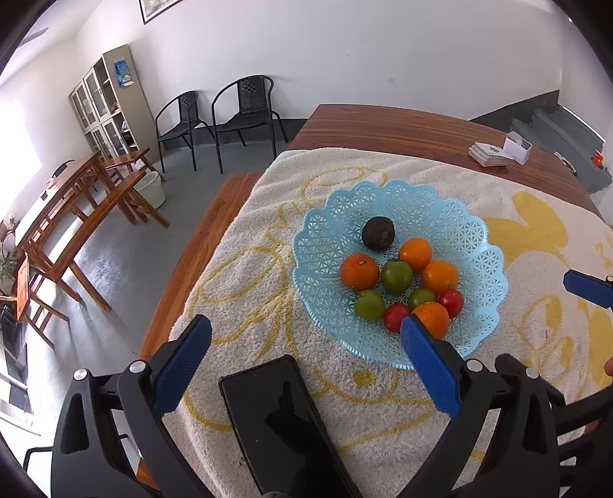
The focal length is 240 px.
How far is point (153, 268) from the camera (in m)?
1.336
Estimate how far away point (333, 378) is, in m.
0.186
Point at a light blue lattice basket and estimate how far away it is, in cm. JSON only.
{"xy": [330, 234], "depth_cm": 26.0}
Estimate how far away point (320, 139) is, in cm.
48.8
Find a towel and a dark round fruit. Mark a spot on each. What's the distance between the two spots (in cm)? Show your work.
Towel: pixel (384, 424), depth ≈ 15.3 cm
Dark round fruit: pixel (377, 232), depth ≈ 24.9 cm
Gap in the image plane ≈ 16.8 cm
Depth gap = 24.9 - 15.3 = 9.6 cm
Straight-line distance = √(gap in the image plane² + depth gap²) = √(16.8² + 9.6²) = 19.3 cm
